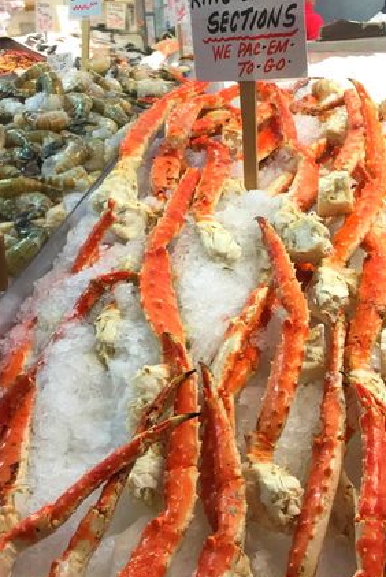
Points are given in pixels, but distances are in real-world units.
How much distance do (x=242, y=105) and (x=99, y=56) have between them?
2144 millimetres

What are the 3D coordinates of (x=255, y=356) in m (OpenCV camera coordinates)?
(0.13, 0.14, 1.56)

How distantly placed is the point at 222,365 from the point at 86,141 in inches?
58.9

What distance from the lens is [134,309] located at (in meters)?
1.80

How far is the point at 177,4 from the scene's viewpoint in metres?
3.71

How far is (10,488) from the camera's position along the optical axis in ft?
4.58

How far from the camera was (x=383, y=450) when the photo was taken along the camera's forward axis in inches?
48.5

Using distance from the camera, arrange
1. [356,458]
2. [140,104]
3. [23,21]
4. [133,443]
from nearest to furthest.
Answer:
[133,443]
[356,458]
[140,104]
[23,21]

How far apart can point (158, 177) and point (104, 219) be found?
297 millimetres

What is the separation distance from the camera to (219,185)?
2110mm

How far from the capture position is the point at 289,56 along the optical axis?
1.98 m

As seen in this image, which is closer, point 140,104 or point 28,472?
point 28,472

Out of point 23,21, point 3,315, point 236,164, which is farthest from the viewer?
point 23,21

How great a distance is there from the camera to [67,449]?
1529 millimetres

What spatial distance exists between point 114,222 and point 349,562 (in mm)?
1156

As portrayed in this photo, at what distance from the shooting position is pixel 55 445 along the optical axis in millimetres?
1538

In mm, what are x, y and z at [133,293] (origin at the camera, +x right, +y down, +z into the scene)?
(-142, 11, 1834)

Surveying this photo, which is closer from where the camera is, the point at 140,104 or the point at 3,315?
the point at 3,315

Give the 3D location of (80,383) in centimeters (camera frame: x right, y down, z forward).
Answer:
(-24, 21, 167)

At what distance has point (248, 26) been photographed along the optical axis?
1.99 metres

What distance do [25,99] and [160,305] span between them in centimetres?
186

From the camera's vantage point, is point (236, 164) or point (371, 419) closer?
point (371, 419)

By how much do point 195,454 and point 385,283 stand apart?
2.06ft
